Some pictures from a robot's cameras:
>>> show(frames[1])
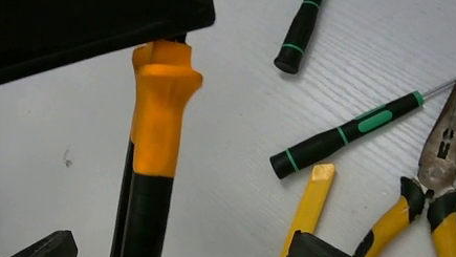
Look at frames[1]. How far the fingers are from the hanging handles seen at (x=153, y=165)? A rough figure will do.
The hanging handles seen at (x=153, y=165) is 4cm away.

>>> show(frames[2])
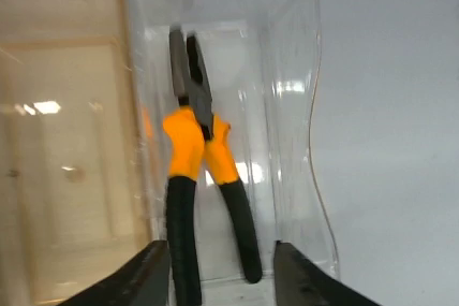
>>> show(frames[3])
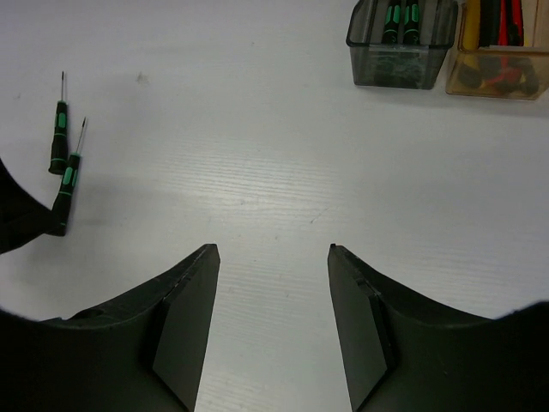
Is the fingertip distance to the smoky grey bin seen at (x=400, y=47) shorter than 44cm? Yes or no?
Yes

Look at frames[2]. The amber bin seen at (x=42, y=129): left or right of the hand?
Easy: left.

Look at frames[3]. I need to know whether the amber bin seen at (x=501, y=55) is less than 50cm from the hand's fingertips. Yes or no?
Yes

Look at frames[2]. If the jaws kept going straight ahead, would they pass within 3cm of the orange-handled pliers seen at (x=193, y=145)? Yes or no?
Yes

